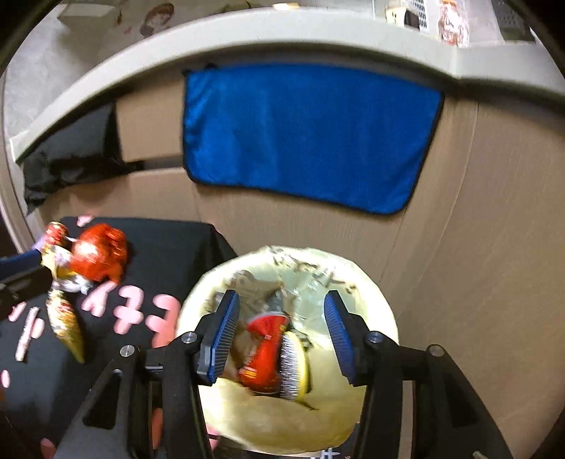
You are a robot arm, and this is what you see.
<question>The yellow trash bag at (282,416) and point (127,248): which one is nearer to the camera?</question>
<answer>The yellow trash bag at (282,416)</answer>
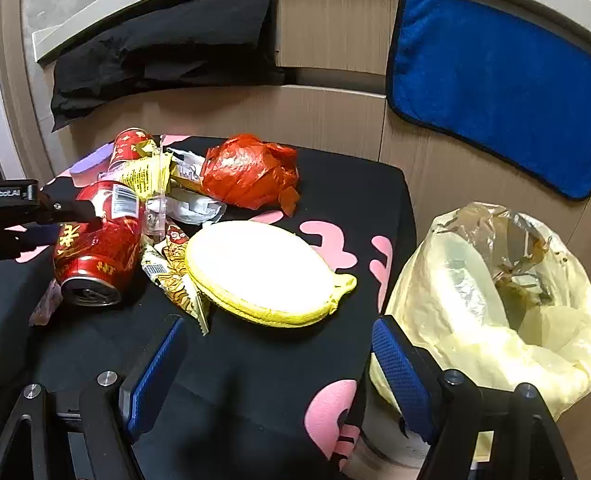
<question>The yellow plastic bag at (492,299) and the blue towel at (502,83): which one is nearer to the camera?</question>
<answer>The yellow plastic bag</answer>
